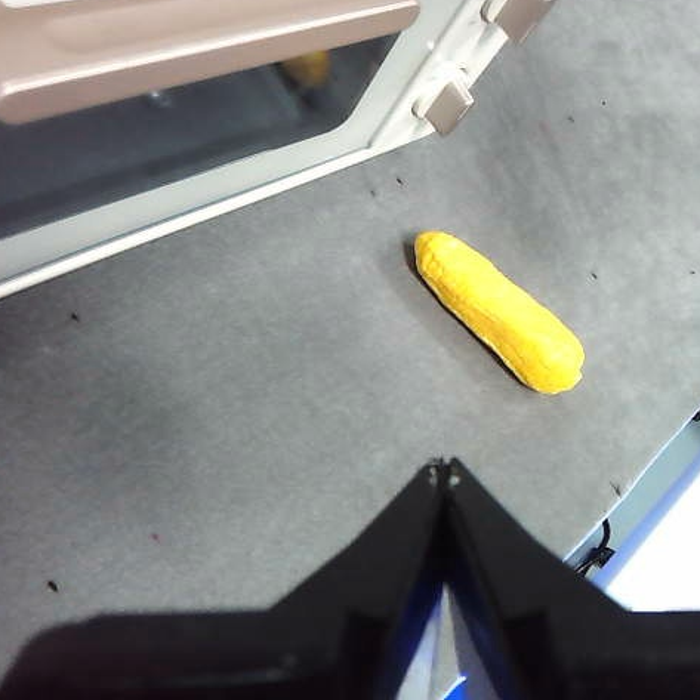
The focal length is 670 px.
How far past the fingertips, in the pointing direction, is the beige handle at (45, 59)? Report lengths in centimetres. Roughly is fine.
6 centimetres
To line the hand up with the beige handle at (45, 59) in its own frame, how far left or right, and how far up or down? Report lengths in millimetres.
Left 89 millimetres; up 78 millimetres
